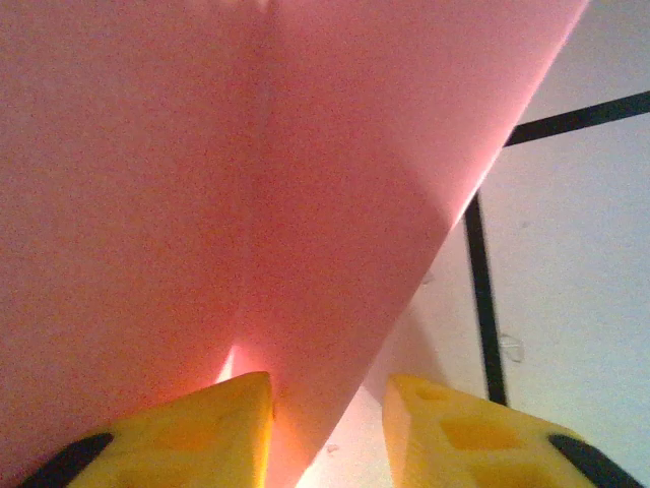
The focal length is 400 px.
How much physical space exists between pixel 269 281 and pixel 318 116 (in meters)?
0.04

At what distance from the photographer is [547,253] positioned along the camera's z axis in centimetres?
8.0

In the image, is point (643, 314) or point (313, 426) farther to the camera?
point (313, 426)

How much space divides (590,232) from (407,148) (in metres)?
0.04

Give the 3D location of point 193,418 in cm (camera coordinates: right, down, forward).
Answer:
(-2.3, 3.0, 7.1)

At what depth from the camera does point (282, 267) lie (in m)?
0.09

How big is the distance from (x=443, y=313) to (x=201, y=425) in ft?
0.18

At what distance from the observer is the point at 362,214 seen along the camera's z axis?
8.0cm

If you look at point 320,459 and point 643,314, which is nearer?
point 643,314

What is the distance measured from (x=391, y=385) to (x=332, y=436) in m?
0.03

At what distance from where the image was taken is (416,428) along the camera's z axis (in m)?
0.07

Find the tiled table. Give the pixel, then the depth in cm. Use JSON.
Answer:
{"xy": [569, 265], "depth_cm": 7.8}

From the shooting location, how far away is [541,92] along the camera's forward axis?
82 mm

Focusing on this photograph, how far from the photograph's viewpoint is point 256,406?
0.08m

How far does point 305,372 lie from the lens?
9.1cm

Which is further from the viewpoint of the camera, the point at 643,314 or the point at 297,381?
the point at 297,381

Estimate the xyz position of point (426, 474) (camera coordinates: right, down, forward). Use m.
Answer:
(0.017, 0.038, 0.066)

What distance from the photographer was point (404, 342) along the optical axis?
94 mm
